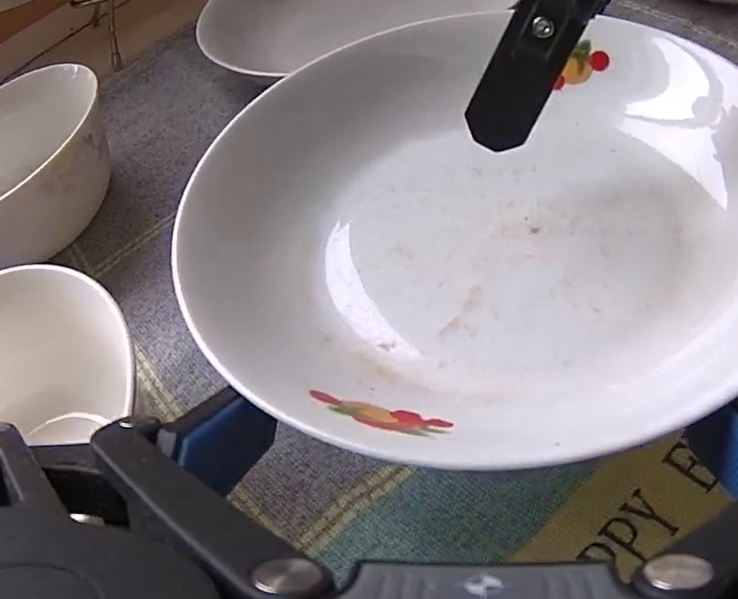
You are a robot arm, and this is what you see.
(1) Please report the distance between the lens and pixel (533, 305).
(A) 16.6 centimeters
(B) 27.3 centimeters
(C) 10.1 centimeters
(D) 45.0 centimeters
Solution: A
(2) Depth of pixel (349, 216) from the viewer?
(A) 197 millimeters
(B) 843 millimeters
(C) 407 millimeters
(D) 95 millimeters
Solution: A
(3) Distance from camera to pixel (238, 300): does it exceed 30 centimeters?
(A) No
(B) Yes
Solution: A
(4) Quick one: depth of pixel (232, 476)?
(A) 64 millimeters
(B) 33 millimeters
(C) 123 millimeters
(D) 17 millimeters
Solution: C
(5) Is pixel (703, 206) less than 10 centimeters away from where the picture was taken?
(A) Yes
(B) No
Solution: B
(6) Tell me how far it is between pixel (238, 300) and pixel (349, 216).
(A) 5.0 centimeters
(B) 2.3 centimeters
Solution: A
